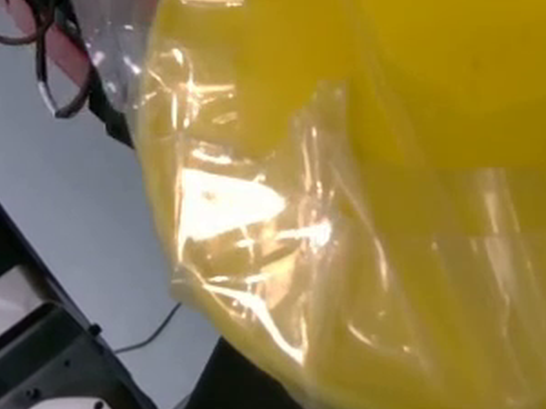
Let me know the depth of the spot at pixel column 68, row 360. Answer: Close to 1.7 ft.
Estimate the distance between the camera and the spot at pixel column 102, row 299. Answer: Close to 4.9 ft.
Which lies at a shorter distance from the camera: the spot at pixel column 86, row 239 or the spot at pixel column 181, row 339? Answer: The spot at pixel column 181, row 339, it seems.
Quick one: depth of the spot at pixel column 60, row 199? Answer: Close to 5.5 ft.
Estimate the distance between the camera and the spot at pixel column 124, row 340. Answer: Depth: 4.7 ft.
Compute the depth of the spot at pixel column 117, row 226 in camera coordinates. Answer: I'd estimate 5.2 ft.
